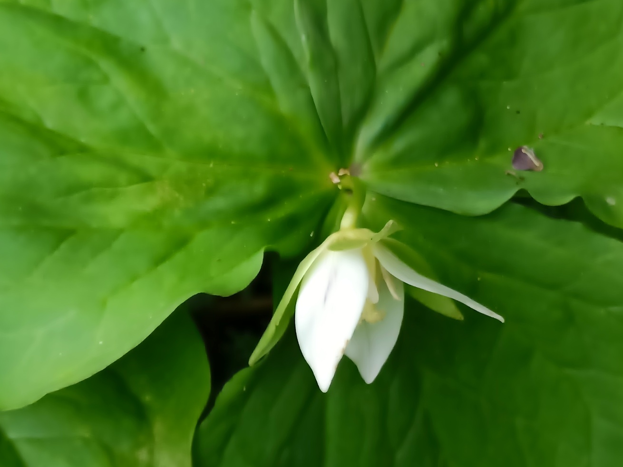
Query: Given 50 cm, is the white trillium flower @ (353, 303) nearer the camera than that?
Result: Yep.
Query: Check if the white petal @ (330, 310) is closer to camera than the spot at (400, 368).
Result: Yep.
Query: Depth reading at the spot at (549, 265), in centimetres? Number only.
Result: 23.2
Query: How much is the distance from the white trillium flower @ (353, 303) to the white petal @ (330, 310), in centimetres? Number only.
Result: 0.4
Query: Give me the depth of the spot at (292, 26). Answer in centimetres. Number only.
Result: 22.0
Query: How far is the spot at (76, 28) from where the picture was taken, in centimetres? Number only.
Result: 21.3
